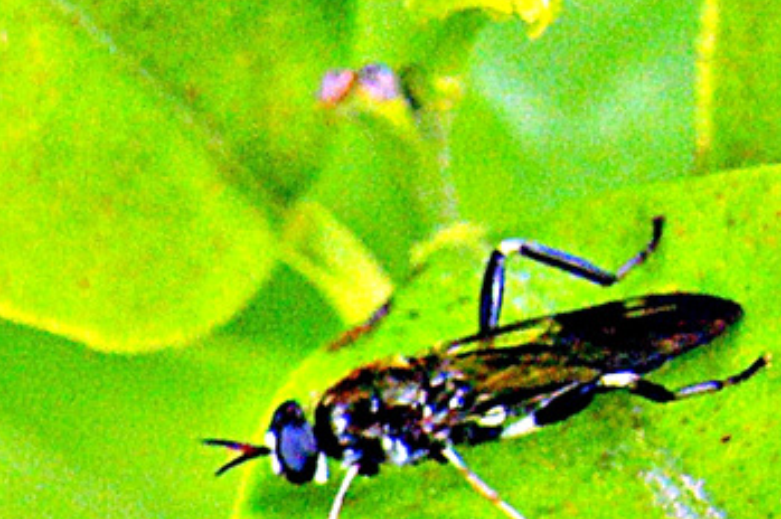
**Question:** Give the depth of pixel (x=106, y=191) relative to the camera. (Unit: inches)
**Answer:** Roughly 2.2 inches

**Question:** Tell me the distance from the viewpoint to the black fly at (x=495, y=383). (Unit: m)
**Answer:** Roughly 0.063 metres

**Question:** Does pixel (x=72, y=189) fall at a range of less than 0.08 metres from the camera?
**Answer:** Yes

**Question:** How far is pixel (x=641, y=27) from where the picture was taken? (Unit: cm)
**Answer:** Roughly 7.3 centimetres

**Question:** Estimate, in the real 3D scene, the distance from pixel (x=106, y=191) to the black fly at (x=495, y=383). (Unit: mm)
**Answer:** Roughly 13 millimetres

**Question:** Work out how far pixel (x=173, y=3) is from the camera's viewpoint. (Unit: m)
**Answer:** Roughly 0.056 metres

